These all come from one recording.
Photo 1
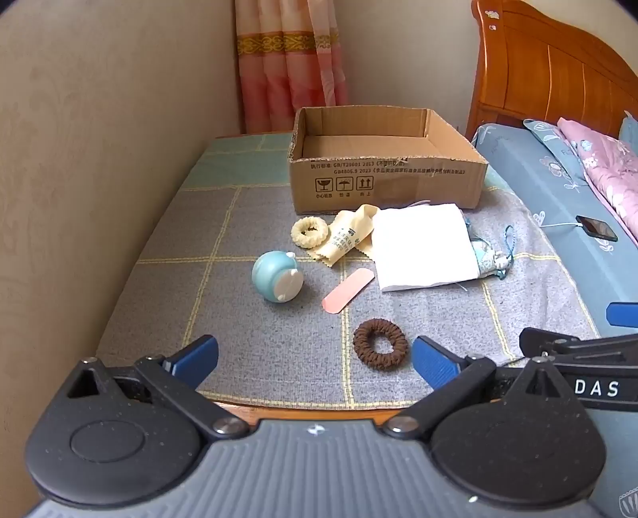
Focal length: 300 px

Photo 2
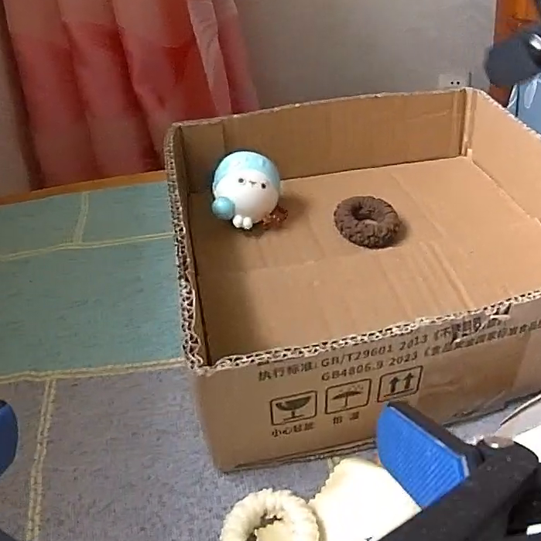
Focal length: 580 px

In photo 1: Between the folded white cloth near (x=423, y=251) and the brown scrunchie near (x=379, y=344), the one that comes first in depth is the brown scrunchie.
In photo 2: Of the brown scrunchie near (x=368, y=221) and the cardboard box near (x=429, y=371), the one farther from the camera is the brown scrunchie.
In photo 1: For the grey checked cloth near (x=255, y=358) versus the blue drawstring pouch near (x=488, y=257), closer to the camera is the grey checked cloth.
